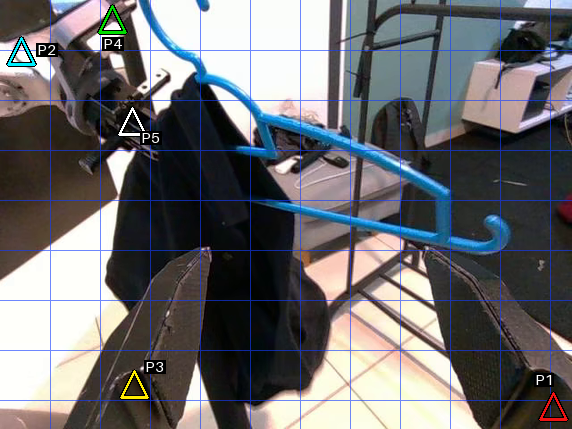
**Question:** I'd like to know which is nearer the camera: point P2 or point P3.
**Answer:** point P3

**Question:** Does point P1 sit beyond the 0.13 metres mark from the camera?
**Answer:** nope

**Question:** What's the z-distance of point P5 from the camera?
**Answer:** about 0.301 metres

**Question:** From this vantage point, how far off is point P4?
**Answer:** about 0.271 metres

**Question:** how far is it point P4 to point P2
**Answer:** about 0.104 metres

